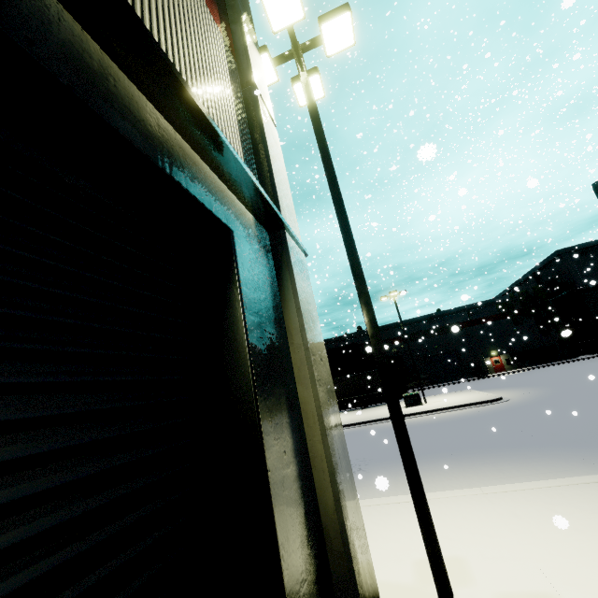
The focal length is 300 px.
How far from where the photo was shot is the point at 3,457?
1.06 meters

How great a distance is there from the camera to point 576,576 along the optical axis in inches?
150

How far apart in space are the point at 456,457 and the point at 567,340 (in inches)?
1804

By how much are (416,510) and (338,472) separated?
162 cm

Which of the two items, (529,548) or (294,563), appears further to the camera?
(529,548)

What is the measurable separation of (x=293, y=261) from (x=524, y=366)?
52.7 metres

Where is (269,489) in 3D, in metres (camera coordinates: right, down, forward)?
(-0.21, 1.33, 2.10)

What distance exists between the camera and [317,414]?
10.2 feet

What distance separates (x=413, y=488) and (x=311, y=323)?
2.55 m

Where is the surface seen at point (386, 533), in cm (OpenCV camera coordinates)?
(168, 453, 576)

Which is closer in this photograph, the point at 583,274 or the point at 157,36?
the point at 157,36

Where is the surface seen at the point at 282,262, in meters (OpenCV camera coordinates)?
(-0.20, -0.45, 3.63)

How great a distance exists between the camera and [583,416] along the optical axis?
12.4m

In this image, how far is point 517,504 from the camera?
5891 millimetres

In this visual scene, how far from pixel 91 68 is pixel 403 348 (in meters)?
51.7

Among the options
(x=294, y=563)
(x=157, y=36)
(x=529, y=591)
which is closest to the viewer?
(x=294, y=563)

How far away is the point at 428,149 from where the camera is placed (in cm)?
131

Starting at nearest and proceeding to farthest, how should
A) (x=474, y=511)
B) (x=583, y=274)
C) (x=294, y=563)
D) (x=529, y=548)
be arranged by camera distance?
1. (x=294, y=563)
2. (x=529, y=548)
3. (x=474, y=511)
4. (x=583, y=274)

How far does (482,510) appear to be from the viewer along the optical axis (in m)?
5.91

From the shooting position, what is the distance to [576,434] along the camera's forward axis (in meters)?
10.2

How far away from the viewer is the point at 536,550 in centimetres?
444

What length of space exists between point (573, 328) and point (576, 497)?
57666 millimetres

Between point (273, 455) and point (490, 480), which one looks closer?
point (273, 455)
